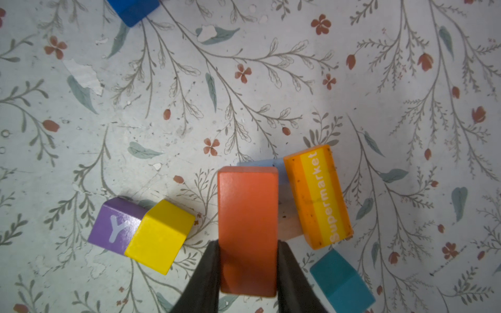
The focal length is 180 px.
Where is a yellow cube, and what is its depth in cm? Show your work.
Location: (159, 238)
Opposite edges: (139, 224), (181, 247)
Size in pixels = sqrt((181 - 139)^2 + (247 - 224)^2) = 48 px
Actual size ≈ 3.0 cm
Depth = focal length * actual size / size in pixels = 180 * 3.0 / 48 = 11.2 cm
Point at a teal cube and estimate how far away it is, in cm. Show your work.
Location: (343, 287)
Opposite edges: (325, 296), (357, 274)
Size in pixels = sqrt((357 - 325)^2 + (296 - 274)^2) = 39 px
Actual size ≈ 2.8 cm
Depth = focal length * actual size / size in pixels = 180 * 2.8 / 39 = 12.9 cm
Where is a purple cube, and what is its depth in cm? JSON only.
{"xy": [120, 214], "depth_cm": 12.4}
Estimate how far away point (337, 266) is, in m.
0.14
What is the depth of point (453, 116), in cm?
16.7
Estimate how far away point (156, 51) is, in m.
0.14
